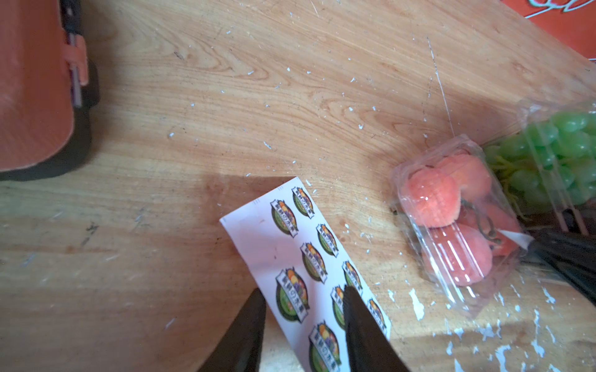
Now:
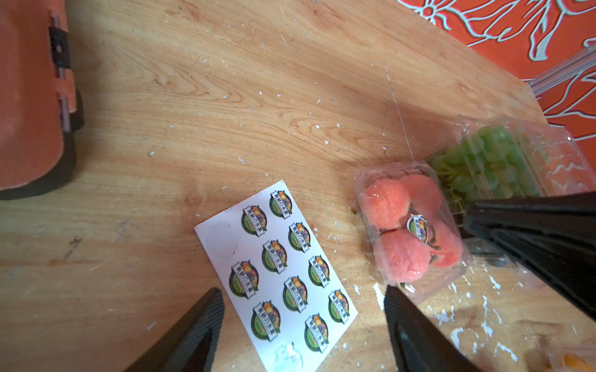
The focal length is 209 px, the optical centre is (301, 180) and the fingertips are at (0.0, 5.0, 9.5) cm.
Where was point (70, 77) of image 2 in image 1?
[82, 44]
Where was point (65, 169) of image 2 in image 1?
[78, 149]
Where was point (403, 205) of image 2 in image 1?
[455, 201]
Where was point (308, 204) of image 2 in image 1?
[339, 196]
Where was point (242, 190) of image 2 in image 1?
[267, 179]
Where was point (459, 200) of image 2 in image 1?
[515, 199]
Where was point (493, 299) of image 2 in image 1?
[545, 315]
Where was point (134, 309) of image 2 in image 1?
[152, 304]
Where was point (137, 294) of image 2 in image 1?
[156, 288]
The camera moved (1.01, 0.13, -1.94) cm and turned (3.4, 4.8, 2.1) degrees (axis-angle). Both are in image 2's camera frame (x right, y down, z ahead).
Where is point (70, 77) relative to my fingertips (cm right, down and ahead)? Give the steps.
Same point in image 1: (82, 44)
Lens distortion: small
Without the rotation = (82, 44) rotated by (-3.4, -4.8, -2.1) degrees = (46, 58)
Disparity in x = 46 - 70 = -24 px
Pixels from centre = 46 - 301 = -255 px
Depth = (focal length * move right - pixels from centre * move ahead) / disparity = (209 * 1.01 - (-255) * (-1.94)) / (-24) = (211.09 - 494.7) / (-24) = -283.61 / (-24) = 11.8 cm
Right of the camera ~ -13.1 cm
Down from the camera ~ -5.4 cm
Offset = (right, down, depth) - fingertips = (-13.1, -5.4, 11.8) - (0.0, 5.0, 9.5) = (-13.1, -10.4, 2.3) cm
If I closed now, would that point be between the fingertips? no
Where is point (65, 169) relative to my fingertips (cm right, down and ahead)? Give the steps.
Same point in image 1: (78, 149)
Lens distortion: small
Without the rotation = (78, 149) rotated by (-3.4, -4.8, -2.1) degrees = (38, 168)
Disparity in x = 38 - 65 = -27 px
Pixels from centre = 38 - 301 = -263 px
Depth = (focal length * move right - pixels from centre * move ahead) / disparity = (209 * 1.01 - (-263) * (-1.94)) / (-27) = (211.09 - 510.22) / (-27) = -299.13 / (-27) = 11.1 cm
Right of the camera = (x - centre x) * depth / focal length = (65 - 301) * 11.1 / 209 = -12.5 cm
Down from the camera = (y - centre y) * depth / focal length = (169 - 180) * 11.1 / 209 = -0.6 cm
Offset = (right, down, depth) - fingertips = (-12.5, -0.6, 11.1) - (0.0, 5.0, 9.5) = (-12.5, -5.6, 1.6) cm
If I closed now, would that point be between the fingertips? no
